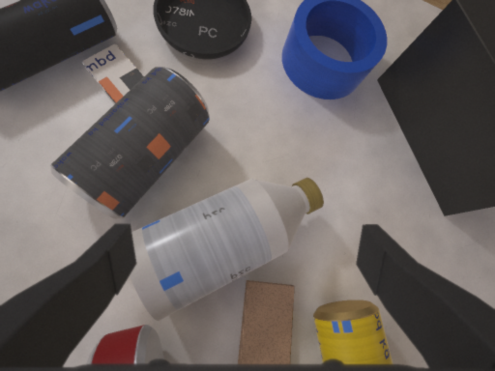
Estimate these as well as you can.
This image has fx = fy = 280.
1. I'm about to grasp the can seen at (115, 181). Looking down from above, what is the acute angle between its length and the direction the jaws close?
around 54°
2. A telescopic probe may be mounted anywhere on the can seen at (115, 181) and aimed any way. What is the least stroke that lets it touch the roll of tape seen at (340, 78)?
around 11.2 cm
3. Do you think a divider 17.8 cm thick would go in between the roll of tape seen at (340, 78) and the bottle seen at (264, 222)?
no
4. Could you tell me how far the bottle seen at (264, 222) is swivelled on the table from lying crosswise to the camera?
around 27°
